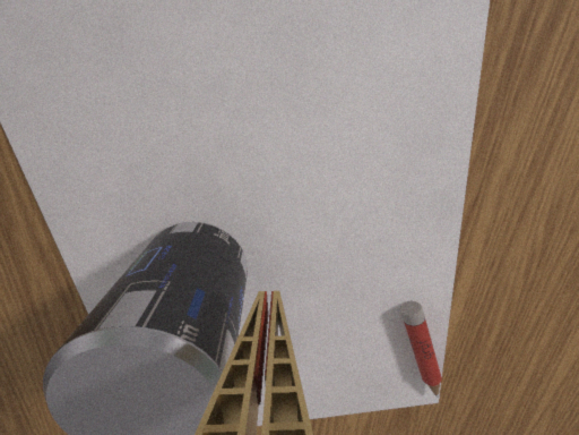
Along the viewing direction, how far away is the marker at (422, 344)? 9.4 inches
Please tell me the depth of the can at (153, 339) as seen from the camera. 4.2 inches
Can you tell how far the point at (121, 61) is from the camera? 6.6 inches
